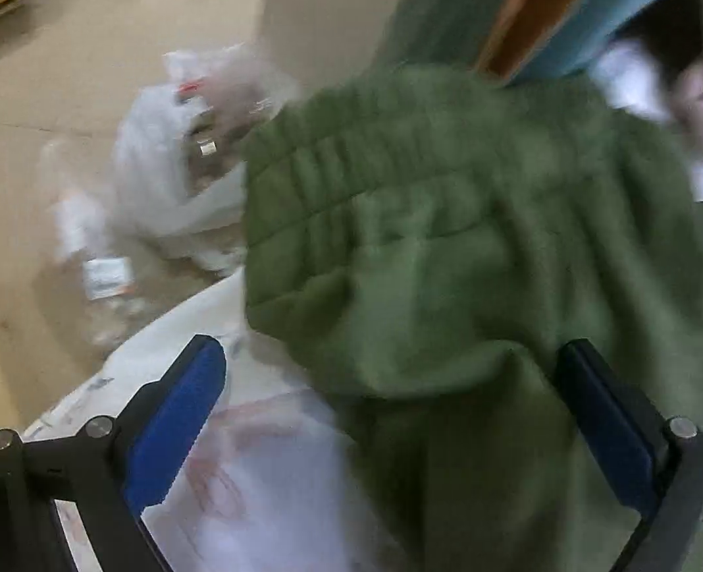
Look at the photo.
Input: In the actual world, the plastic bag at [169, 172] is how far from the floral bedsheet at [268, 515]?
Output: 0.479 meters
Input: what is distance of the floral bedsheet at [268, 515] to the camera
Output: 0.107 meters
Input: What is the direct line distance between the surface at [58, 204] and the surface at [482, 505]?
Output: 0.754 meters
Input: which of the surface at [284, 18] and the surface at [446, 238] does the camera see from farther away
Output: The surface at [284, 18]
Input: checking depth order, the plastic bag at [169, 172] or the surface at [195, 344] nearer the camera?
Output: The surface at [195, 344]
